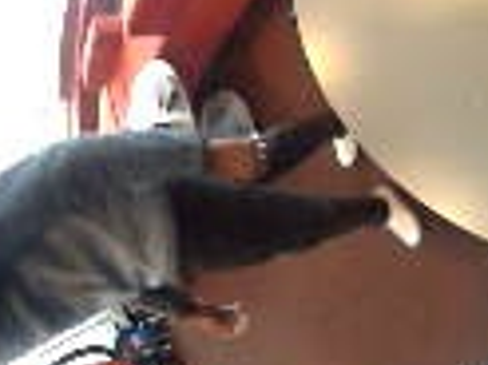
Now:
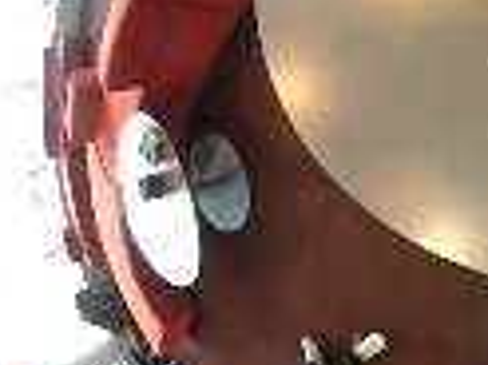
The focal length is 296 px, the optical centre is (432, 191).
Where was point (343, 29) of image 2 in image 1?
out of view
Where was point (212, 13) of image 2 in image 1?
out of view
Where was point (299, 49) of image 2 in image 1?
[331, 5]
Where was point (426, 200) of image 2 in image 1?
[437, 162]
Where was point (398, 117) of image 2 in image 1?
[420, 78]
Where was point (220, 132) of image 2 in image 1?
[234, 91]
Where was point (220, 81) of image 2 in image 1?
[241, 41]
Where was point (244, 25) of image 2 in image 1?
out of view
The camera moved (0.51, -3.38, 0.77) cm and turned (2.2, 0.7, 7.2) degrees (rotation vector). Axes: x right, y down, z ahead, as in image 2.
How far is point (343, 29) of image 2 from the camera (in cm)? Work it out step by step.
Same point in image 1: out of view, so can't triangulate
Estimated depth ≈ 33.8 cm
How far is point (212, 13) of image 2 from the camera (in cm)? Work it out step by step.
Same point in image 1: out of view, so can't triangulate
Estimated depth ≈ 101.6 cm
